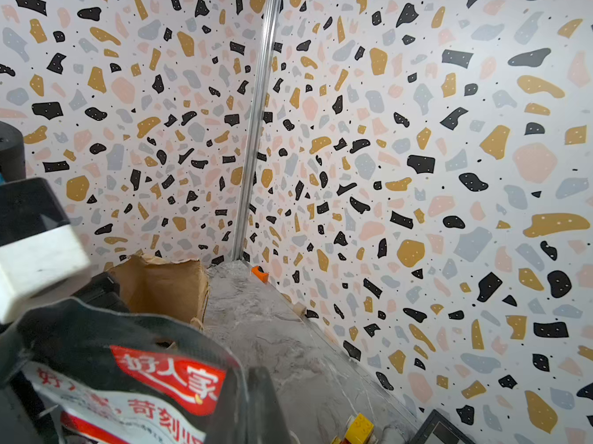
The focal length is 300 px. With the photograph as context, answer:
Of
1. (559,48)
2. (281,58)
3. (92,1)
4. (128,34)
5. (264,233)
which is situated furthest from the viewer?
(264,233)

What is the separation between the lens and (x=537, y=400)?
609 millimetres

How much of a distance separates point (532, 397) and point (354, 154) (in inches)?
21.74

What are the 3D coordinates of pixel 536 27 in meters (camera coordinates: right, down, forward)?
(0.377, -0.293, 0.538)

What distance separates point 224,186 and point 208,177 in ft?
0.24

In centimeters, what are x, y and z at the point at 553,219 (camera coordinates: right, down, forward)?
(41.1, -0.5, 56.1)

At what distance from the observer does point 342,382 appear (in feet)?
2.52

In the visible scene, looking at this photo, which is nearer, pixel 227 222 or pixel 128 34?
pixel 128 34

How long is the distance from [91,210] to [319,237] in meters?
0.64

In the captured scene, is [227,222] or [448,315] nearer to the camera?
[448,315]

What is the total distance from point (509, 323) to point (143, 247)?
906mm

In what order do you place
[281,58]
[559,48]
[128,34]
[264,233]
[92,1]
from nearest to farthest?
[559,48], [92,1], [128,34], [281,58], [264,233]

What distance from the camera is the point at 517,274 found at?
1.973 ft

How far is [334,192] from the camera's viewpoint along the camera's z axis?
833 mm

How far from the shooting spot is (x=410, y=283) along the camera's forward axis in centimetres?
73.2

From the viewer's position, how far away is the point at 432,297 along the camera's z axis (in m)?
0.70

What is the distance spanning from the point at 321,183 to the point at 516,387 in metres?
0.56

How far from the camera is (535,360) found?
1.975ft

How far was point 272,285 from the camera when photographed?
1.05 m

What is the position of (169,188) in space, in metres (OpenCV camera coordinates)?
(-0.392, -0.098, 0.860)

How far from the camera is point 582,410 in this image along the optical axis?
0.57m

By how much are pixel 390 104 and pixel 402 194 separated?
190 mm
